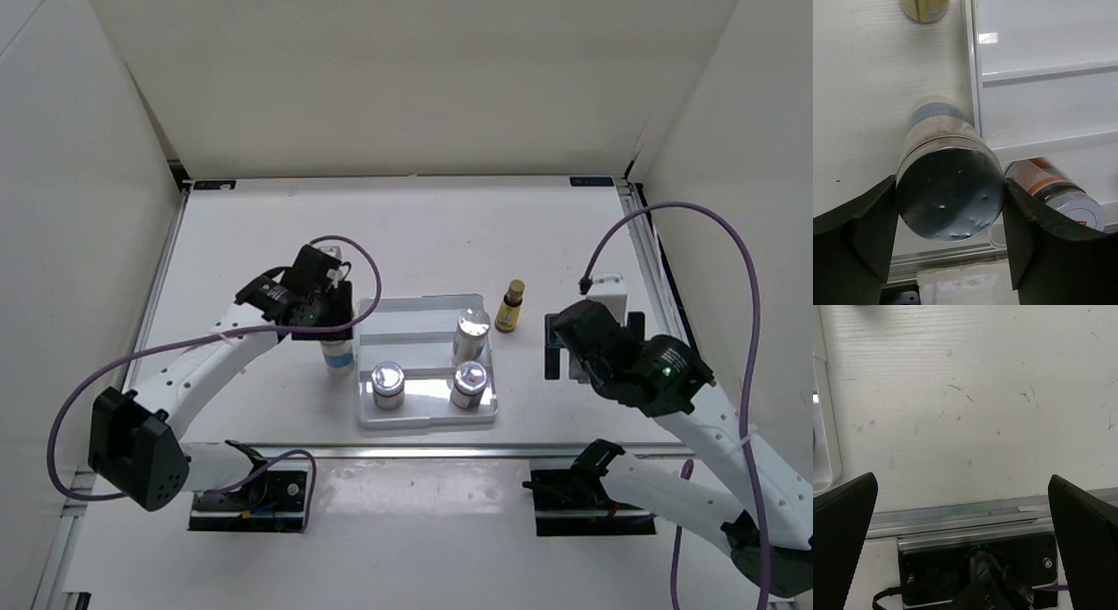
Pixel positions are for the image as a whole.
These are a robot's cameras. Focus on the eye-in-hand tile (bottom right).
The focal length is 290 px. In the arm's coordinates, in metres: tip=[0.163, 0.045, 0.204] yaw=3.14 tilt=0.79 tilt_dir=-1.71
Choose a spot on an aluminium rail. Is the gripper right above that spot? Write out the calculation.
Aluminium rail: at (959, 514)
Going straight down, the gripper lands at: (945, 444)
Offset right in the image ≈ 0.018 m
Offset up in the image ≈ -0.090 m
Image right, in the arm's axes = (cos(yaw), sin(yaw)) = (cos(3.14), sin(3.14)) = (-1.000, 0.002)
Image up, in the arm's axes = (-sin(yaw), cos(yaw)) = (-0.002, -1.000)
Move = offset right × image right + offset up × image up = 0.018 × (-1.000, 0.002) + (-0.090) × (-0.002, -1.000) = (-0.018, 0.090) m
Target = tip + move = (0.163, 0.045) + (-0.018, 0.090) = (0.145, 0.135) m
Length of the move = √((-0.018)² + 0.090²) = 0.092 m
Lined up (within 0.02 m)? 0.092 ≥ 0.02, so no
